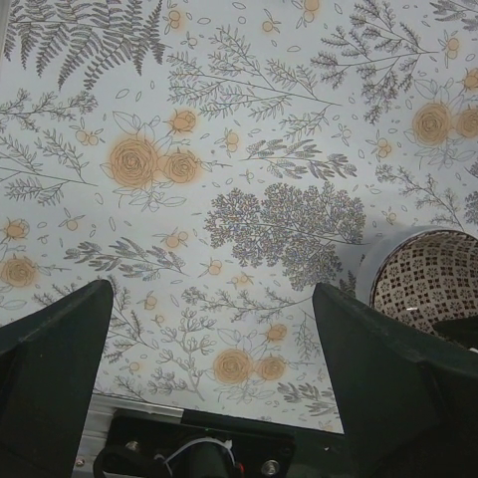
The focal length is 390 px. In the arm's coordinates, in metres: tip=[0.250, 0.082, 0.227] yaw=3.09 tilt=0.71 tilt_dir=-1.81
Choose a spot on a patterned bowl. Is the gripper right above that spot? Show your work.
Patterned bowl: at (437, 279)
Spot straight below the gripper: (178, 220)
Error right in the image ≈ 0.238 m
Error up in the image ≈ -0.055 m
Image right, in the arm's axes = (cos(yaw), sin(yaw)) = (cos(3.09), sin(3.09)) = (-0.999, 0.052)
Image up, in the arm's axes = (-sin(yaw), cos(yaw)) = (-0.052, -0.999)
Move = error right × image right + error up × image up = 0.238 × (-0.999, 0.052) + (-0.055) × (-0.052, -0.999) = (-0.235, 0.067) m
Goal = tip + move = (0.250, 0.082) + (-0.235, 0.067) = (0.015, 0.149) m
Length of the move = √((-0.235)² + 0.067²) = 0.244 m
Lined up (within 0.02 m)? 0.244 ≥ 0.02, so no
